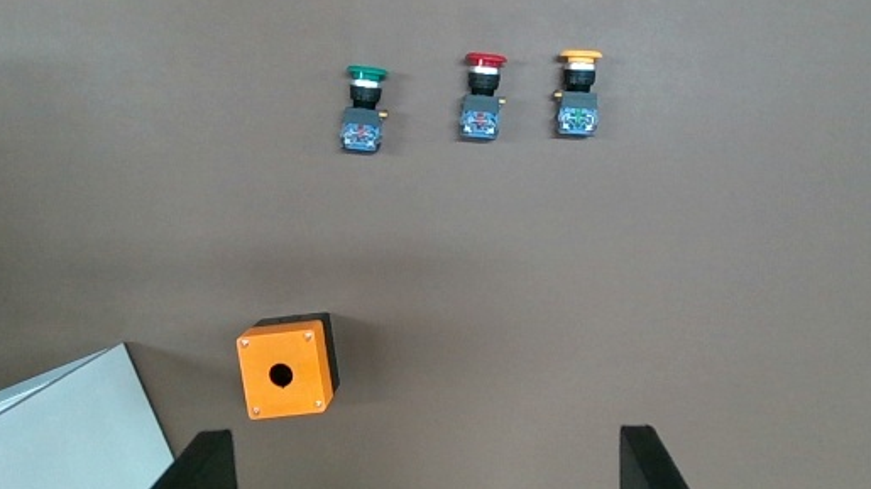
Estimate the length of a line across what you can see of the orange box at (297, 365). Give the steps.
True size ≈ 8.5 cm
Edge pixels: (241, 371), (335, 361)
Size in the image = sqrt((335 - 241)^2 + (371 - 361)^2) = 95 px
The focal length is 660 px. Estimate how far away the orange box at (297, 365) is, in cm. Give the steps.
Depth = focal length * true size / size in the image = 660 * 8.5 / 95 = 59.1 cm
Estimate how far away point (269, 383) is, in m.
0.59
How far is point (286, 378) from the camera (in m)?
0.60
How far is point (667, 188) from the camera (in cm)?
63.2
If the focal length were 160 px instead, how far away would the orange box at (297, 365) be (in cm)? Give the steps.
Depth = focal length * true size / size in the image = 160 * 8.5 / 95 = 14.3 cm
